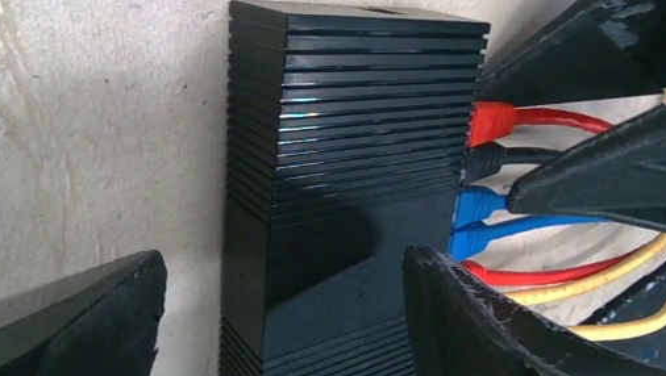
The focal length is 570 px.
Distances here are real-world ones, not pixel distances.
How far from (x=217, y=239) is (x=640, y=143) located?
11.9 cm

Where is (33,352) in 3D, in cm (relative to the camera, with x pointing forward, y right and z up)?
(7.9, -4.2, -2.3)

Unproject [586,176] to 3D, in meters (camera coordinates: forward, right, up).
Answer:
(0.163, 0.072, 0.003)

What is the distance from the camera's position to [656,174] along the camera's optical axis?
164 millimetres

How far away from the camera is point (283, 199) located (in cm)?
13.6

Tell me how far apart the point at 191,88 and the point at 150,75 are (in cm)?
1.1

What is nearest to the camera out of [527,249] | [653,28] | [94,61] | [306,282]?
[94,61]

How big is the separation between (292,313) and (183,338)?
0.121 ft

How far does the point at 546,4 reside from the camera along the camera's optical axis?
0.212 m

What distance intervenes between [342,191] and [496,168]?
0.077 m

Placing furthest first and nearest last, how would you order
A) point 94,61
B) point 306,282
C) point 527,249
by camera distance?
point 527,249 → point 306,282 → point 94,61

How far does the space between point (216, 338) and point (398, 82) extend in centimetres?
9.3

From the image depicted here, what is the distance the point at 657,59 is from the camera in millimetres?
190

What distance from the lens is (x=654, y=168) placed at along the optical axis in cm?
16.1

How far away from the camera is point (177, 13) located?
13.0 centimetres

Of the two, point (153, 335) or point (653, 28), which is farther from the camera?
point (653, 28)

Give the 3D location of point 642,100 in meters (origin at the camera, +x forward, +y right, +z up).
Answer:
(0.284, 0.156, 0.044)

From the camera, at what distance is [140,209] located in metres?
0.142

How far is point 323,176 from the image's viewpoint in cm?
14.0

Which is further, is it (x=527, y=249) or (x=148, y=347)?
(x=527, y=249)

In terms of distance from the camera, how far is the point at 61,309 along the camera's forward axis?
0.098 m

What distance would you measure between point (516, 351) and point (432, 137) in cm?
8.3

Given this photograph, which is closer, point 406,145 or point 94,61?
point 94,61
